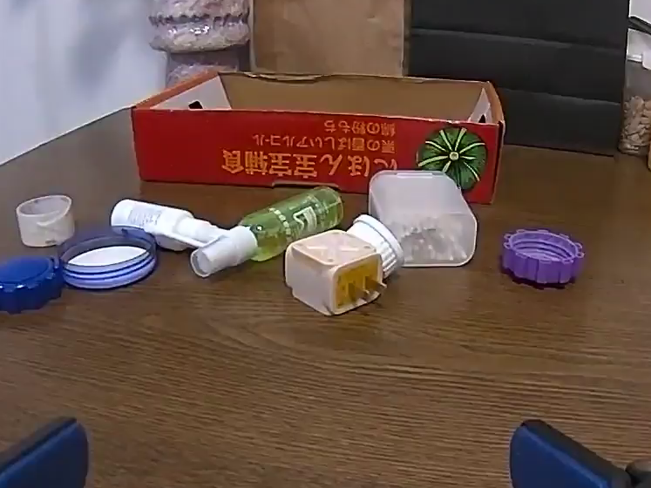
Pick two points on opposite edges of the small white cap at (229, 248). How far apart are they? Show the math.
Actual size ~ 4.4 cm
Opposite edges: (193, 270), (254, 235)
Apparent size = sqrt((254 - 193)**2 + (270 - 235)**2) = 70 px
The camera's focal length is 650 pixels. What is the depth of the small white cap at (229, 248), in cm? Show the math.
Depth = focal length * actual size / apparent size = 650 * 4.4 / 70 = 40.9 cm
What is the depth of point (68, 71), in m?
0.978
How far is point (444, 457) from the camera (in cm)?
26.1
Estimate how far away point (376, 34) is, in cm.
75.8
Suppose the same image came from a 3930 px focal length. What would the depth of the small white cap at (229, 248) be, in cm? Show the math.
Depth = focal length * actual size / apparent size = 3930 * 4.4 / 70 = 247.0 cm
